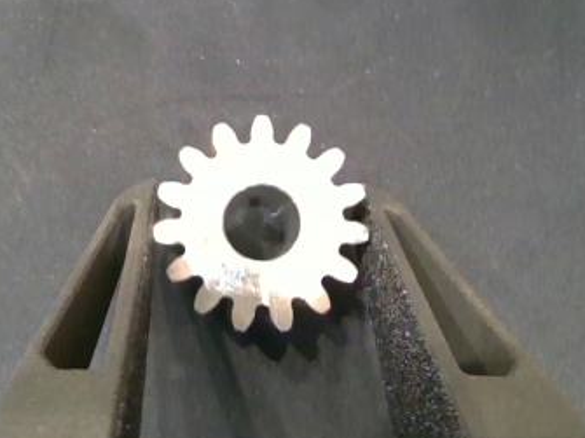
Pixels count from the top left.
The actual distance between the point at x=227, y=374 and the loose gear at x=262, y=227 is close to four centimetres.
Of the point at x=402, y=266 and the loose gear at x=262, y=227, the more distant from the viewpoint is the loose gear at x=262, y=227.
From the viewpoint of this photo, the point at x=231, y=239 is twelve centimetres away.
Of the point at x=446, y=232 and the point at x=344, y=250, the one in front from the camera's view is the point at x=344, y=250.
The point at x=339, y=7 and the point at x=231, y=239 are seven centimetres apart.
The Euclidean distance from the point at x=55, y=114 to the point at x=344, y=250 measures eight centimetres.
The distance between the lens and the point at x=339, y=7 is fifteen centimetres.
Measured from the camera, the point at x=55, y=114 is thirteen centimetres away.
